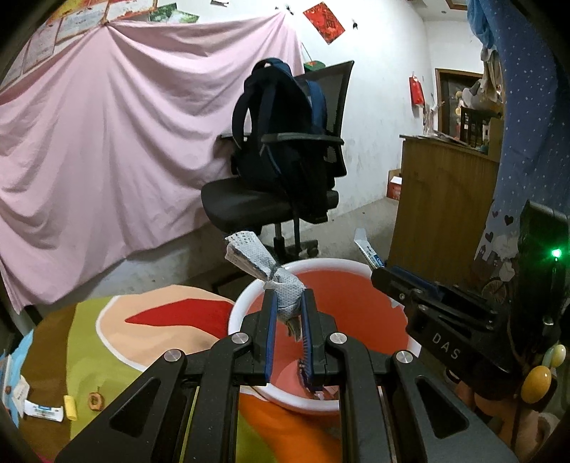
depth from camera for the backpack @ (x=281, y=150)
[metres] Leave out the unit. 0.579
In terms of distance from the camera, does the wooden cabinet @ (x=442, y=199) exceed the crumpled grey-white wrapper @ (x=265, y=272)? Reply YES or NO. YES
What's the distance from my viewpoint to the surface at (x=219, y=274)? [metres] Leave out the unit. 1.137
Can you estimate how far the surface at (x=346, y=92) is from the crumpled grey-white wrapper @ (x=265, y=272)? [metres] Leave out the unit. 0.668
Which is nearer to us in this shot, the surface at (x=174, y=215) or the surface at (x=346, y=92)? surface at (x=346, y=92)
What is the distance between the wooden cabinet @ (x=442, y=199) and the backpack @ (x=281, y=150), measured point to point? [metres] Leave out the unit. 0.578
Quick one: the surface at (x=229, y=173) nearer the lens than the surface at (x=109, y=143)? Reply YES or NO. NO
